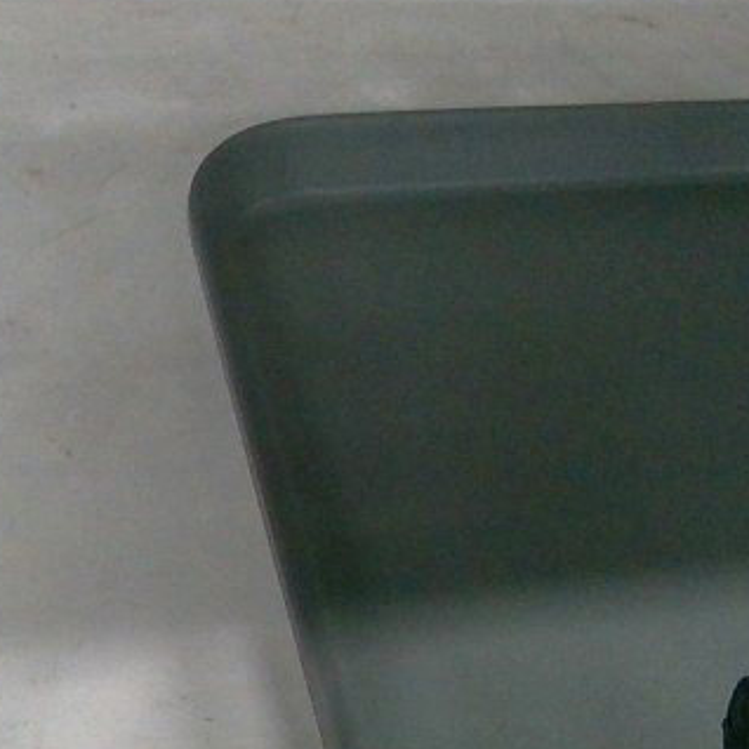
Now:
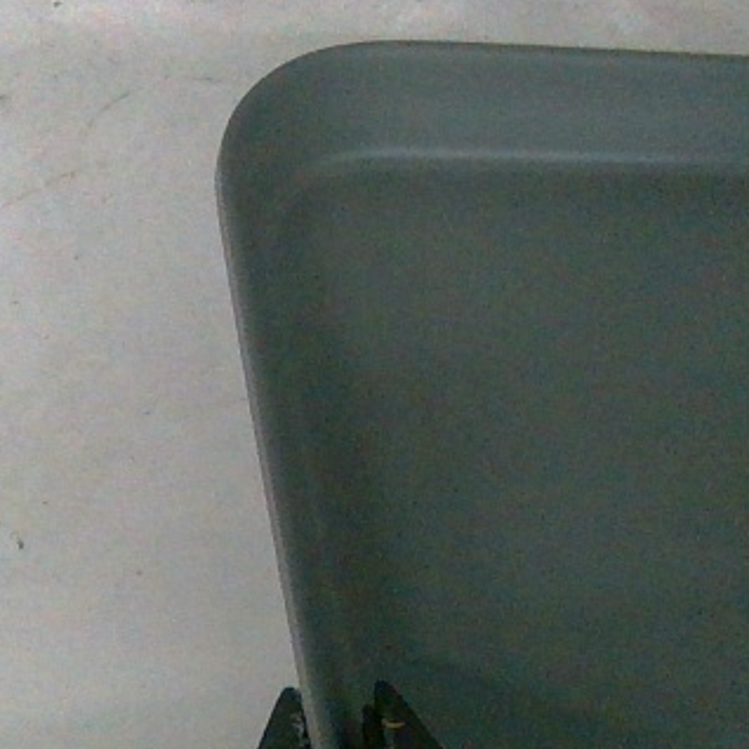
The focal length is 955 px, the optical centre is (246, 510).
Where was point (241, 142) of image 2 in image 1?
[202, 191]
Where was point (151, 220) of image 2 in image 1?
[146, 248]
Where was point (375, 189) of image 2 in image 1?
[303, 217]
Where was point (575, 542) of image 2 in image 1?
[439, 431]
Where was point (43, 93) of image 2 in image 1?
[66, 167]
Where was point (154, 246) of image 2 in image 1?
[149, 264]
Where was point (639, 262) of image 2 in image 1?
[494, 256]
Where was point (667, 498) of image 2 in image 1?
[505, 403]
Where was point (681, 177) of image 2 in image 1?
[530, 197]
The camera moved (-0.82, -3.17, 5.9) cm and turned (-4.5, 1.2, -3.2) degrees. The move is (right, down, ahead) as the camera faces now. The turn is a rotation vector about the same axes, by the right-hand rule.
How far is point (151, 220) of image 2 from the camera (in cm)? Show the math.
Match in image 1: (146, 248)
Lens distortion: small
With the camera's turn undone = (146, 248) rotated by (4.5, -1.2, 3.2) degrees = (140, 159)
Disparity in y = 159 - 220 = -61 px
Pixels from centre = 159 - 510 = -351 px
Depth = (focal length * move down - pixels from centre * move ahead) / disparity = (955 * (-3.17) - (-351) * 5.9) / (-61) = (-3027.35 - (-2070.9)) / (-61) = -956.45 / (-61) = 15.7 cm
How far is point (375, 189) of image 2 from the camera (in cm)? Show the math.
Match in image 1: (303, 217)
Lens distortion: small
With the camera's turn undone = (303, 217) rotated by (4.5, -1.2, 3.2) degrees = (303, 136)
Disparity in x = 303 - 375 = -72 px
Pixels from centre = 303 - 246 = 57 px
Depth = (focal length * move right - pixels from centre * move ahead) / disparity = (955 * (-0.82) - 57 * 5.9) / (-72) = (-783.1 - 336.3) / (-72) = -1119.4 / (-72) = 15.5 cm
